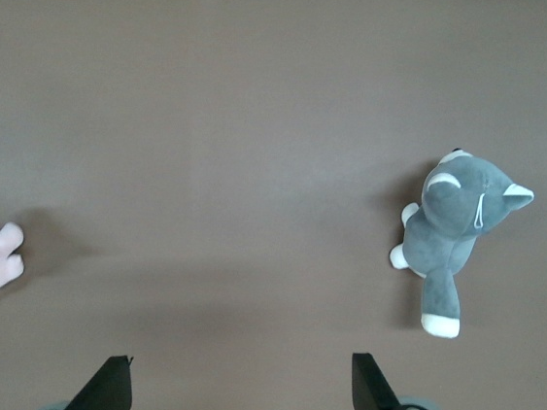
What's the left-right and up-down distance between where the gripper is pointing and the toy at 468,195? Give it in centimeters. Positive means left and up.
-28.1, +5.8
After a 40cm push forward along its pointing axis, is the end effector still shy of the toy at 468,195?
No
